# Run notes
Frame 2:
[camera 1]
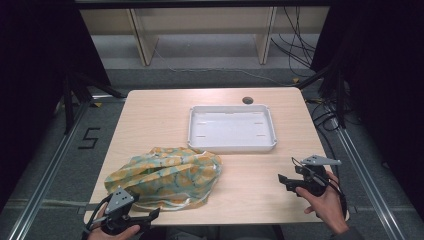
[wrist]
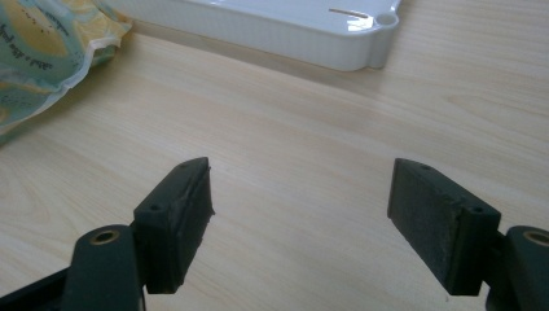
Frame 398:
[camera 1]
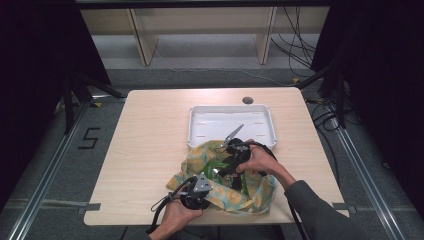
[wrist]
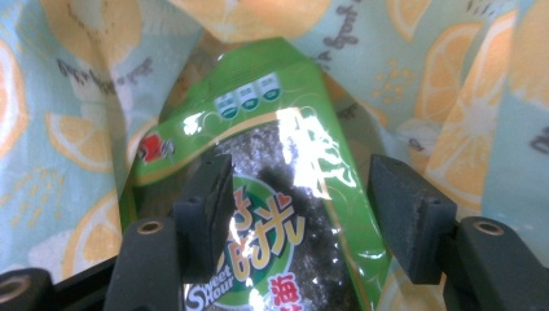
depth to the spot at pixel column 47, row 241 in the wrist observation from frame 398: 8.8 cm
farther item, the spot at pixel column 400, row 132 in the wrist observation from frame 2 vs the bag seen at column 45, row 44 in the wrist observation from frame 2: The bag seen at column 45, row 44 in the wrist observation from frame 2
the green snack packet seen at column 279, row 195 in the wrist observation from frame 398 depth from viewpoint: 10.9 cm
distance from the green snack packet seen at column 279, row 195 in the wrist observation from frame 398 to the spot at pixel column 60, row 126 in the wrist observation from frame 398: 7.9 cm
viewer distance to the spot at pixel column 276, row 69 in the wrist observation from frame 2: 22.9 cm
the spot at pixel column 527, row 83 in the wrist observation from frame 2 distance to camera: 19.4 cm
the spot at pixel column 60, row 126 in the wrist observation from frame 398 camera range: 9.3 cm
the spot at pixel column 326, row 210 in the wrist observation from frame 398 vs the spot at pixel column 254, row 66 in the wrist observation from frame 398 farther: The spot at pixel column 254, row 66 in the wrist observation from frame 398
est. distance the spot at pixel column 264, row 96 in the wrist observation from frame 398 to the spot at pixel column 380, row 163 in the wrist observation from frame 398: 5.5 cm
